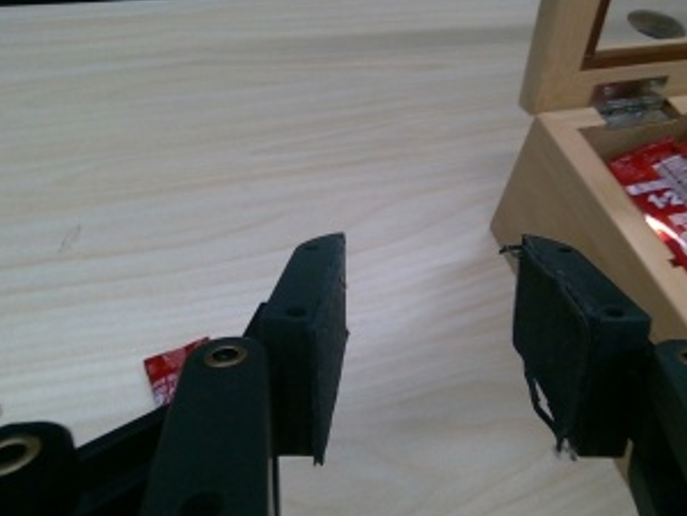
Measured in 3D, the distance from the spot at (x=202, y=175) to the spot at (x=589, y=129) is 0.192 meters.
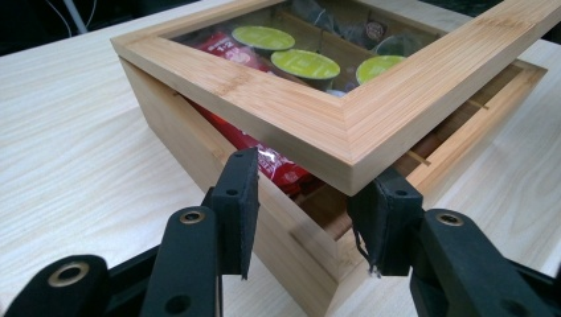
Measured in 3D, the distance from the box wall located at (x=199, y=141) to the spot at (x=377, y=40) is 0.193 meters.
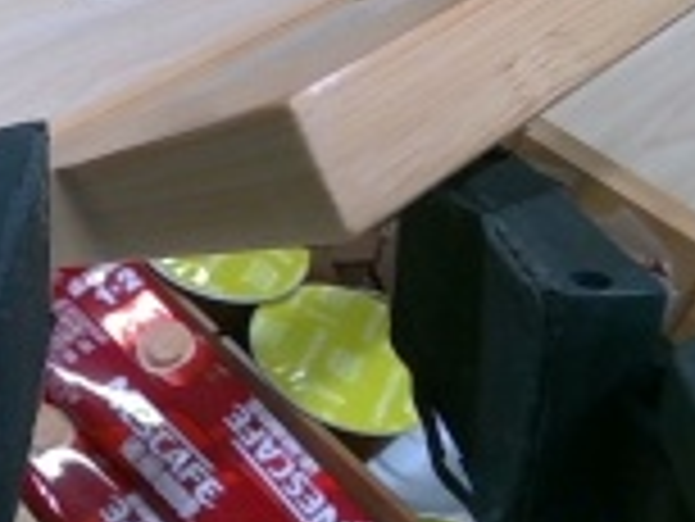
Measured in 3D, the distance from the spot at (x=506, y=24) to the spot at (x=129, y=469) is 0.171 meters.
